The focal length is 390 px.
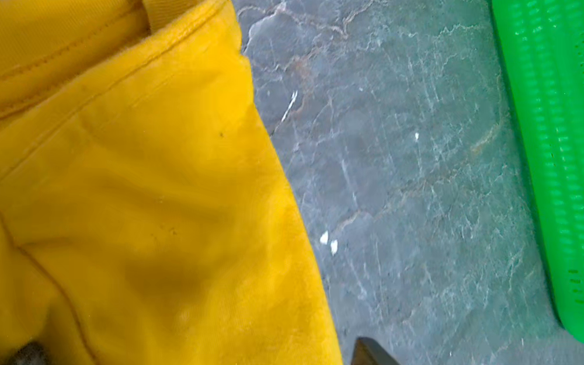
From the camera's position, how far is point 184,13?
0.12 meters

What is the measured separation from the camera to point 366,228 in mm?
207

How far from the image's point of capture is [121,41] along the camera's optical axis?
4.32 inches

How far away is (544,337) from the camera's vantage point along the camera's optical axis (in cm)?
37.0

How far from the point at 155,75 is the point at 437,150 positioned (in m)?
0.21

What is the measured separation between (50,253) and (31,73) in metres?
0.04

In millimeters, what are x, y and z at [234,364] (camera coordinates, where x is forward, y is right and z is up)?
(125, -19, -52)

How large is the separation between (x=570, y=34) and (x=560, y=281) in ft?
0.60

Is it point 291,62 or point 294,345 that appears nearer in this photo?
point 294,345

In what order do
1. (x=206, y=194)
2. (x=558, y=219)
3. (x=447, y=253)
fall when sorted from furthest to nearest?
(x=558, y=219)
(x=447, y=253)
(x=206, y=194)

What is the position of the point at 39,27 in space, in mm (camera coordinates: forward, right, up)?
(93, -69, 40)

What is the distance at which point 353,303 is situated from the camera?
0.628 ft

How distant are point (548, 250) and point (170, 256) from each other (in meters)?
0.36

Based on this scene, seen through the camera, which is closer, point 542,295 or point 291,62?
point 291,62

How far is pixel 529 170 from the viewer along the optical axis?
1.344 feet

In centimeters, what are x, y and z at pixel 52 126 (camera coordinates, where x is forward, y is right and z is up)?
(8.9, -6.1, 1.3)

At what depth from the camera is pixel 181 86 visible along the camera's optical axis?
0.387 ft

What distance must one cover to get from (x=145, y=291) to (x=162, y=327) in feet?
0.04

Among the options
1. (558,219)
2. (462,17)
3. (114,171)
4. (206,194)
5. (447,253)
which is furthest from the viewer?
(558,219)

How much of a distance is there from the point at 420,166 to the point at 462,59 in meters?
0.12

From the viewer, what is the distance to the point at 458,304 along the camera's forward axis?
0.27 m

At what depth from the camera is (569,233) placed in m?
0.37
